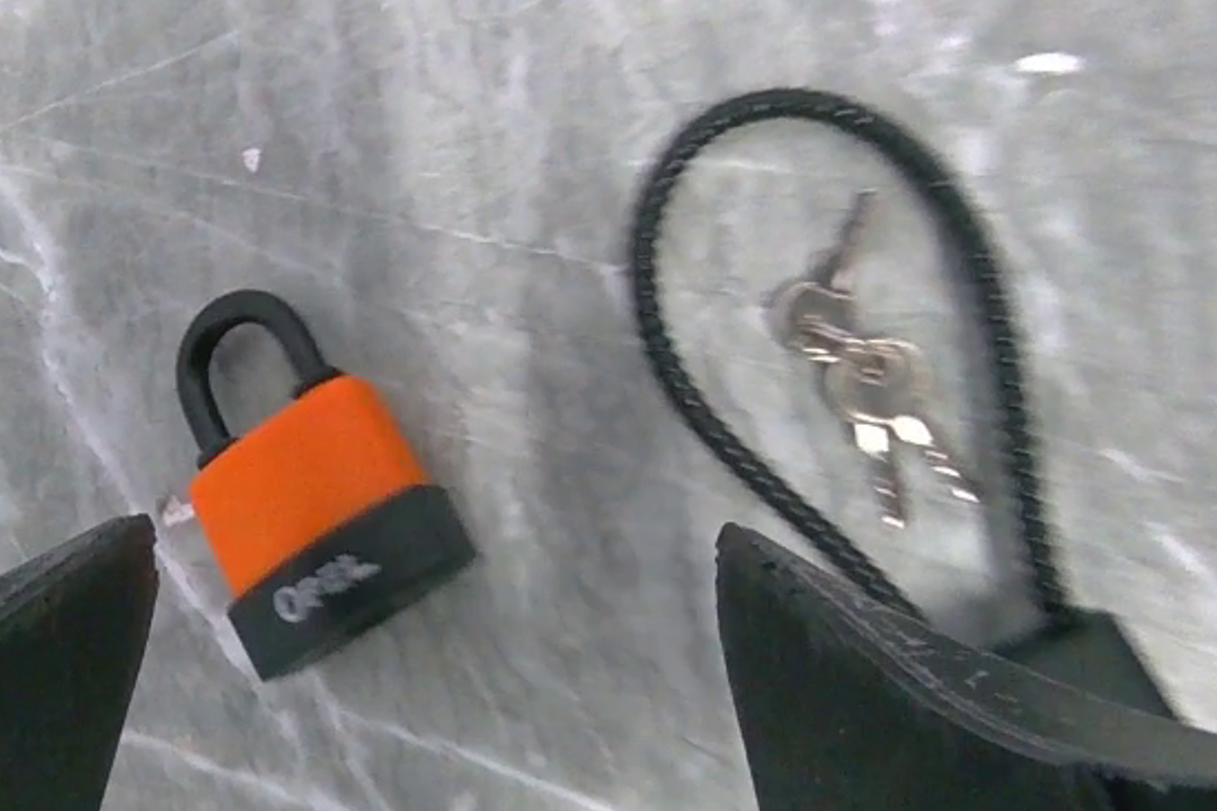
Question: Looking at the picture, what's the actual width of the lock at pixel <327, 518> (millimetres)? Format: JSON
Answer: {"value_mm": 43}

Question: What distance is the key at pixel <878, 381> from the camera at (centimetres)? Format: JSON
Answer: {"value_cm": 17.1}

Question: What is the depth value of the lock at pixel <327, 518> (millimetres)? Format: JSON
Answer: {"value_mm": 172}

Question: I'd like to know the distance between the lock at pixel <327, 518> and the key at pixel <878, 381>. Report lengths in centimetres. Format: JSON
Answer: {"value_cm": 10.2}

